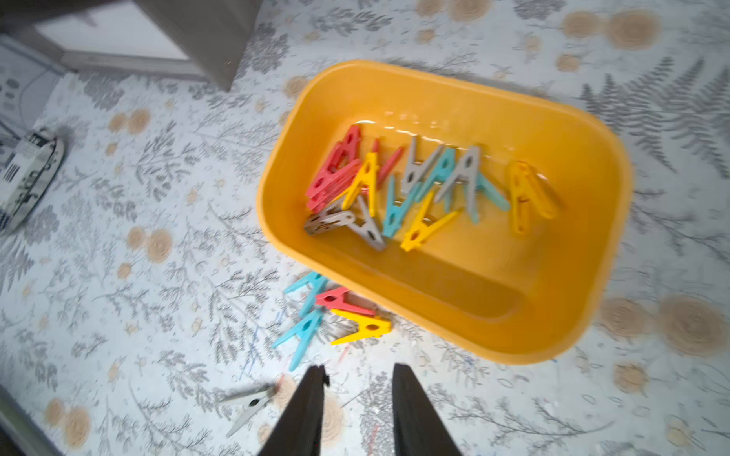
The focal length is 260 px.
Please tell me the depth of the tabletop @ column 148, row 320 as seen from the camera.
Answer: It's roughly 29.5 cm from the lens.
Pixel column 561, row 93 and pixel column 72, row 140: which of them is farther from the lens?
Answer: It's pixel column 72, row 140.
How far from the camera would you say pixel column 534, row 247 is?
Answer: Estimated at 22.6 cm.
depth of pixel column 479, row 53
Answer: Pixel column 479, row 53 sits about 27.7 cm away.
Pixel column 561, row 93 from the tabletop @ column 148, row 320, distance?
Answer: Close to 48.4 cm.
